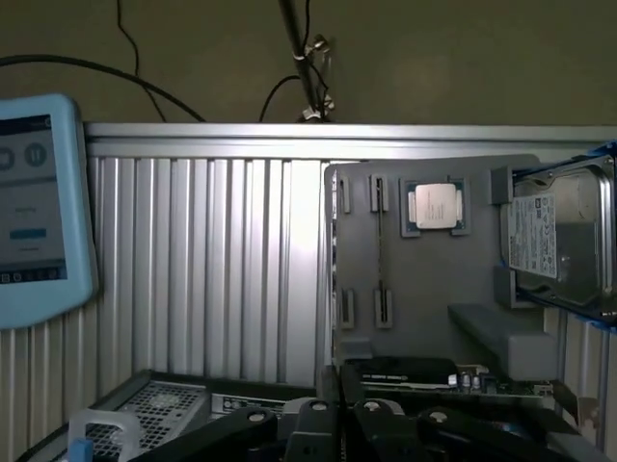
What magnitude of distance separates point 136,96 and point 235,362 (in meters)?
1.13

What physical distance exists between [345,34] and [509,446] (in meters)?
1.29

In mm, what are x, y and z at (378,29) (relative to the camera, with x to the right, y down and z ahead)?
(220, -642, 1171)

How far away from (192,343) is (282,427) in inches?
12.54

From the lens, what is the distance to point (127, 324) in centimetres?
40.0

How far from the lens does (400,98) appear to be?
115.9 centimetres

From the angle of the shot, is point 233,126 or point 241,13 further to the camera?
point 241,13

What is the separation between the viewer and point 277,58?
46.82 inches

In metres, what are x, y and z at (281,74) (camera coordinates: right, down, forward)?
(-0.081, -0.506, 1.186)

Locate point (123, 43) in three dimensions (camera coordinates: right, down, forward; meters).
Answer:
(-0.605, -0.632, 1.235)

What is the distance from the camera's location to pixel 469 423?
9.6 cm

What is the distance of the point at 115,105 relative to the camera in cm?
123.6

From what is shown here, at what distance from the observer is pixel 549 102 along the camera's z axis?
1.12 meters

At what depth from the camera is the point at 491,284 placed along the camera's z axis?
36.2 centimetres

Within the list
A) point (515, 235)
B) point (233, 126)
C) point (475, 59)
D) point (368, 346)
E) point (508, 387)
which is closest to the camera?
point (508, 387)

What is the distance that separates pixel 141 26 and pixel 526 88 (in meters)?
1.23

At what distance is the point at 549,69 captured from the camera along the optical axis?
112.8 cm

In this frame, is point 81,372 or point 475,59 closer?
point 81,372

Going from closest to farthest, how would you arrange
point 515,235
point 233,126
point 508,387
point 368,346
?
1. point 508,387
2. point 515,235
3. point 368,346
4. point 233,126

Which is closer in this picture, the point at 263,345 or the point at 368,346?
the point at 368,346

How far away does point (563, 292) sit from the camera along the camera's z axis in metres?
0.26

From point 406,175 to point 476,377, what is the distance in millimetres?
187

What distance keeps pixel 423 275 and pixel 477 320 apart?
0.259ft
